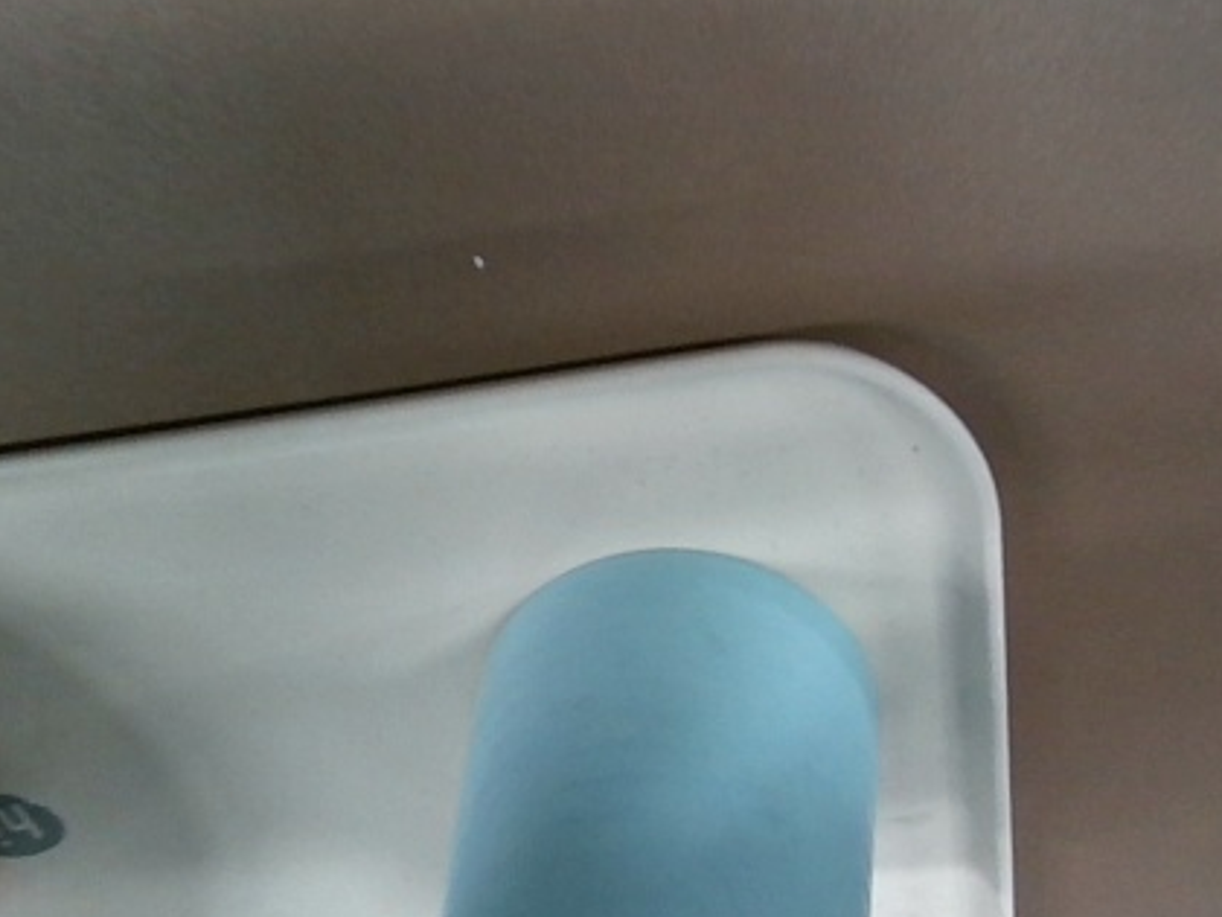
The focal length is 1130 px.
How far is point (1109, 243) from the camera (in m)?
0.176
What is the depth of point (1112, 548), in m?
0.202
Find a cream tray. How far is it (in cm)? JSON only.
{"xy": [929, 490], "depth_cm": 19.4}
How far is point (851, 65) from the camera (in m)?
0.163
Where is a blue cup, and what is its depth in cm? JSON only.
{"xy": [653, 883], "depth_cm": 14.2}
